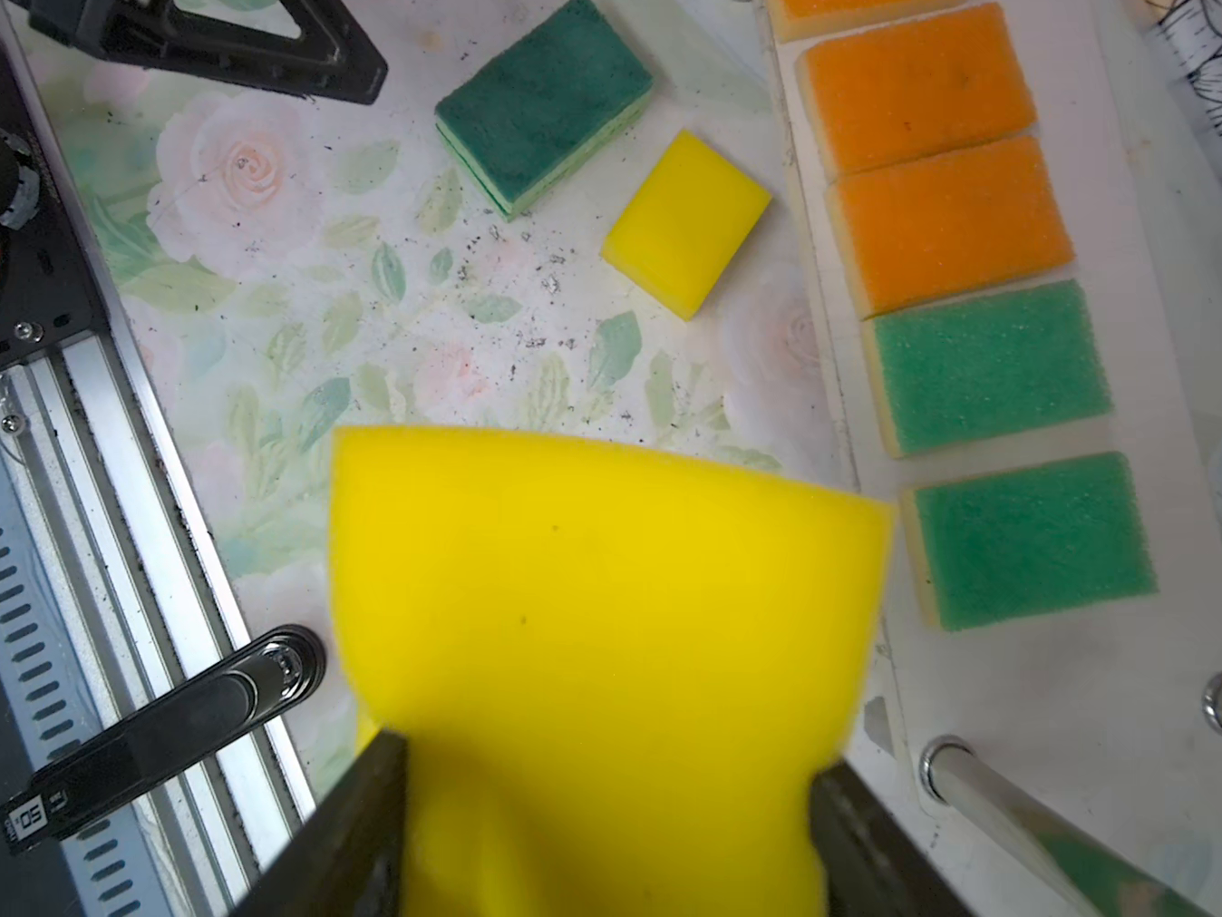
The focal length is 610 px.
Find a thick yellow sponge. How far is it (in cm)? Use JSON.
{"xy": [590, 611], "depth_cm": 8.0}
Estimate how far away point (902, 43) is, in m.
0.329
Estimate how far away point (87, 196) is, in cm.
37.4
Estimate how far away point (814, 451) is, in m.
0.390
